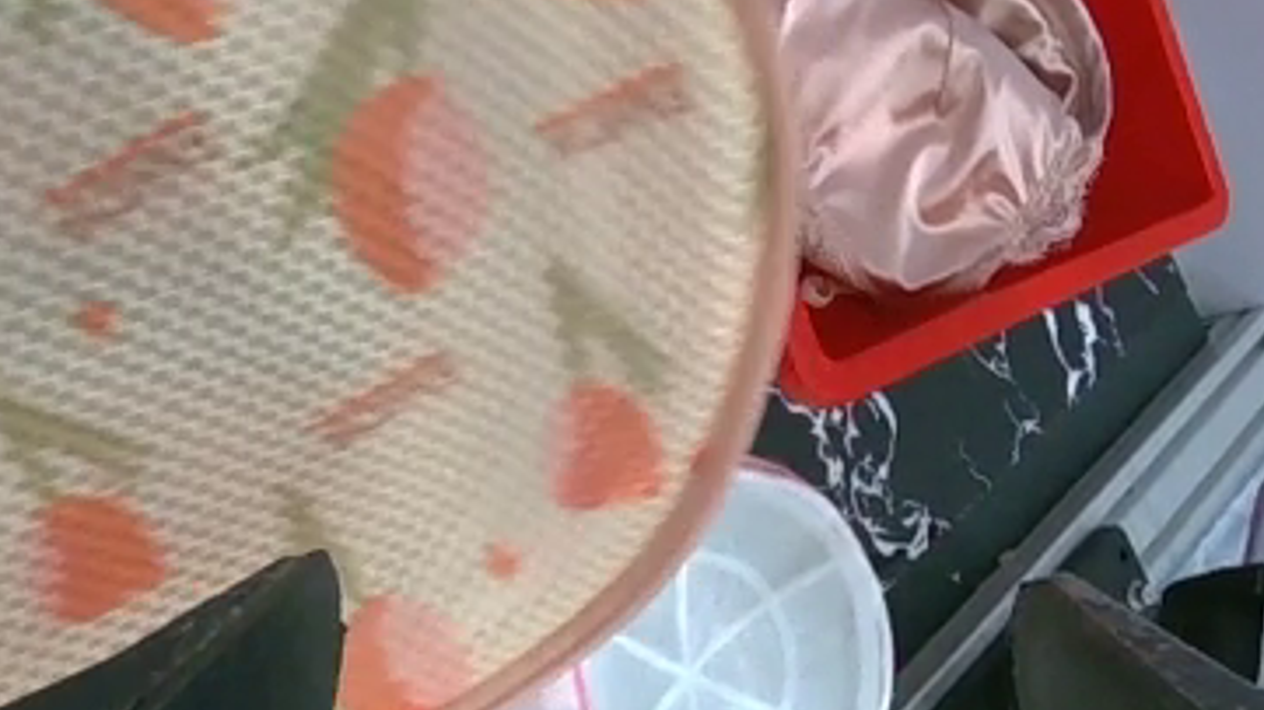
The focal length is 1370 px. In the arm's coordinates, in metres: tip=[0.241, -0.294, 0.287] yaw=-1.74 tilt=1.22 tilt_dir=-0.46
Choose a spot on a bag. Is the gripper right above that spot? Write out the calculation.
Bag: at (103, 99)
Where the gripper would land: (46, 697)
Error right in the picture ≈ -0.054 m, after correcting for the viewing angle (in raw pixels, the point is right of the landing spot)
Error up in the picture ≈ 0.064 m
Picture right, in the arm's axes = (cos(yaw), sin(yaw)) = (cos(-1.74), sin(-1.74)) = (-0.168, -0.986)
Picture up, in the arm's axes = (-sin(yaw), cos(yaw)) = (0.986, -0.168)
Move = error right × picture right + error up × picture up = -0.054 × (-0.168, -0.986) + 0.064 × (0.986, -0.168) = (0.072, 0.042) m
New position = tip + move = (0.241, -0.294) + (0.072, 0.042) = (0.313, -0.252) m
Length of the move = √(0.072² + 0.042²) = 0.083 m
Lined up (within 0.02 m)? 0.083 ≥ 0.02, so no
